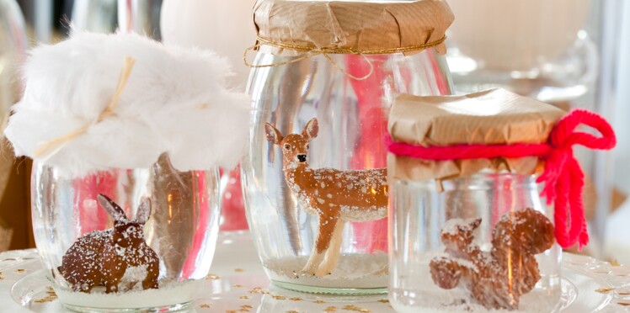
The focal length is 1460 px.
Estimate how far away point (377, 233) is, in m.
0.67
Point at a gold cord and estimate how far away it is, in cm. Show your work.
Position in the image: (332, 50)
Endpoints: (242, 55), (445, 39)
Size in pixels = sqrt((445 - 242)**2 + (55 - 39)**2) = 204 px
Physical size ~ 9.2 cm
Distance = focal length * physical size / size in pixels = 1460 * 9.2 / 204 = 65.8 cm
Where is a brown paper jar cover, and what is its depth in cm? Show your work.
Position in the image: (468, 129)
Endpoints: (392, 140), (564, 113)
Size in pixels = sqrt((564 - 392)**2 + (140 - 113)**2) = 174 px
Physical size ~ 6.9 cm
Distance = focal length * physical size / size in pixels = 1460 * 6.9 / 174 = 57.9 cm
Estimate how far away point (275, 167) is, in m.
0.67
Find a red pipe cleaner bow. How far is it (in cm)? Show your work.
Position in the image: (552, 173)
Endpoints: (386, 138), (583, 173)
Size in pixels = sqrt((583 - 386)**2 + (173 - 138)**2) = 200 px
Physical size ~ 8.0 cm
Distance = focal length * physical size / size in pixels = 1460 * 8.0 / 200 = 58.4 cm
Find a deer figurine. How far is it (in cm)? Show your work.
Position in the image: (328, 194)
Endpoints: (269, 124), (339, 257)
Size in pixels = sqrt((339 - 269)**2 + (257 - 124)**2) = 150 px
Physical size ~ 6.8 cm
Distance = focal length * physical size / size in pixels = 1460 * 6.8 / 150 = 66.2 cm
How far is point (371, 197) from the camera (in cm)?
65.7
